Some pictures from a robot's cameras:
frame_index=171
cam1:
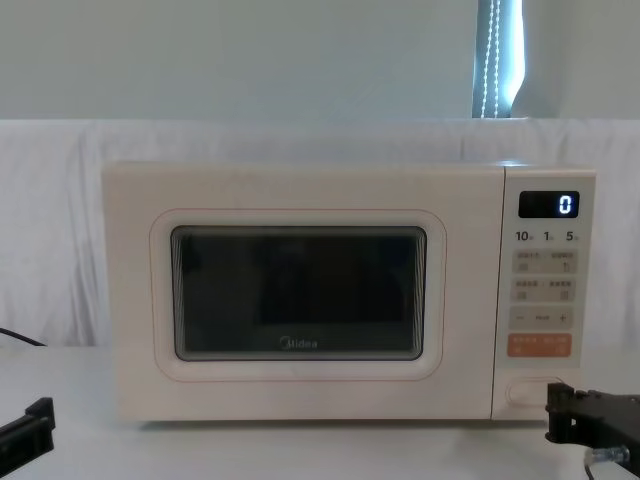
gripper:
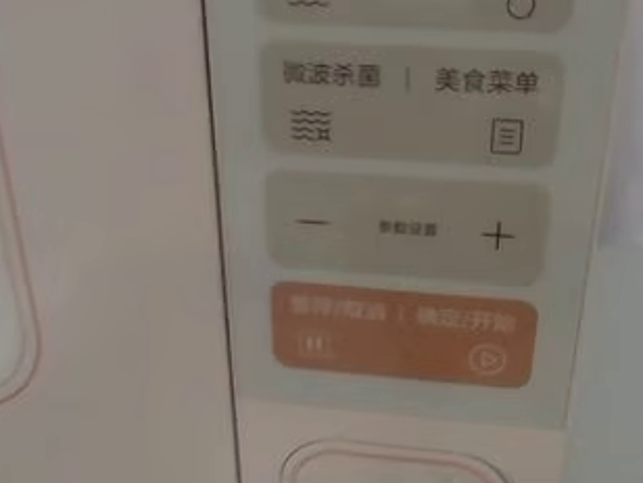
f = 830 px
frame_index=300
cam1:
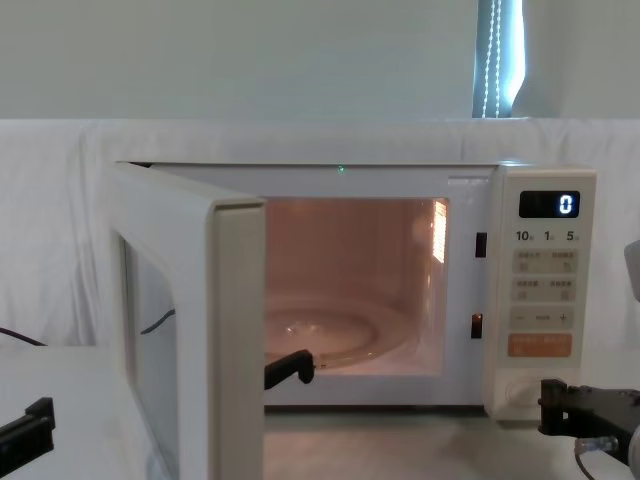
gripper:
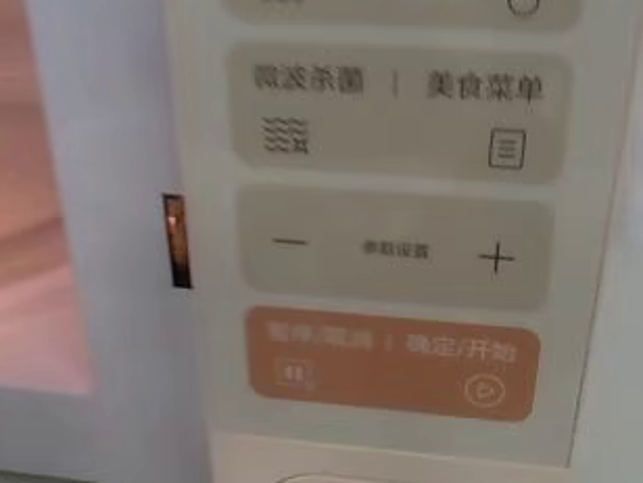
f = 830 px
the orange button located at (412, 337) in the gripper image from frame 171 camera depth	0.181 m
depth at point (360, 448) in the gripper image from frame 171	0.198 m
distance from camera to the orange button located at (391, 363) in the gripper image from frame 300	0.164 m
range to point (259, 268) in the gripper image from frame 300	0.160 m
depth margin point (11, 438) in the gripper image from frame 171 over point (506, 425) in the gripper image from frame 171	0.035 m
